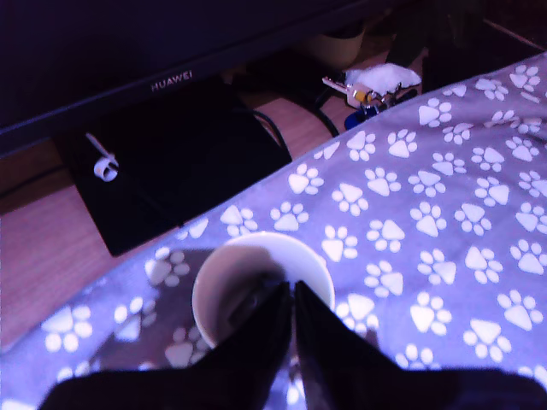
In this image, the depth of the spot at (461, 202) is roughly 0.360 meters.
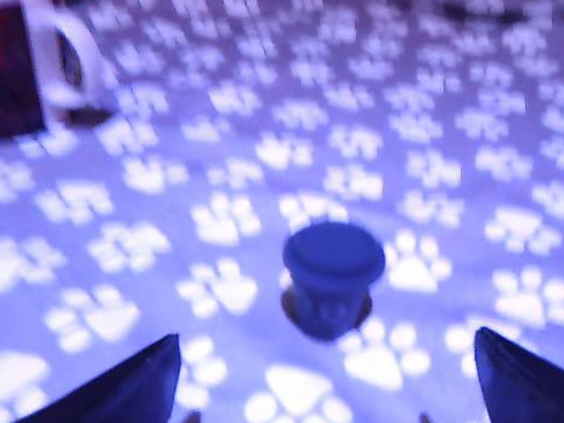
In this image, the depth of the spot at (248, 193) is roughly 0.277 meters.
